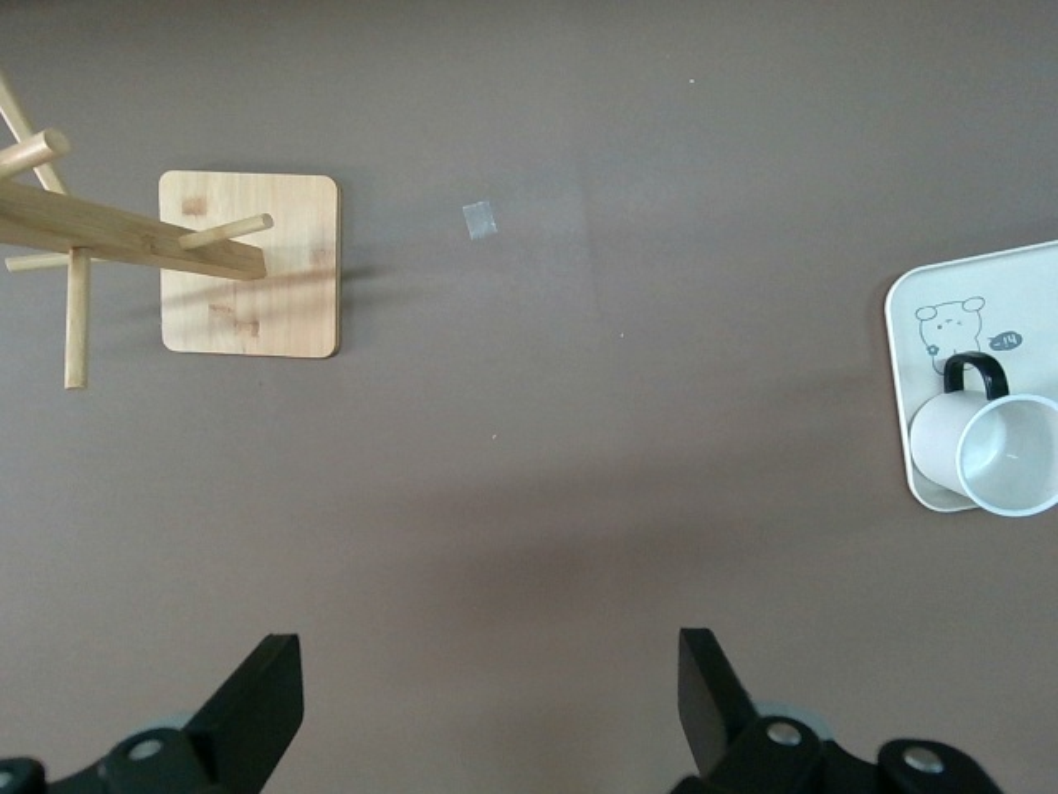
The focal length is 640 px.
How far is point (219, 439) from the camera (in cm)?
59.9
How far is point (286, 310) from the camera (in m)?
0.576
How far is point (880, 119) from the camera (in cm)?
54.4
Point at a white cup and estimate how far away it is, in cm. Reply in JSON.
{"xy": [986, 445], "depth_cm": 56.7}
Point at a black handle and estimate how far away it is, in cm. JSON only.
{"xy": [982, 363], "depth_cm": 50.4}
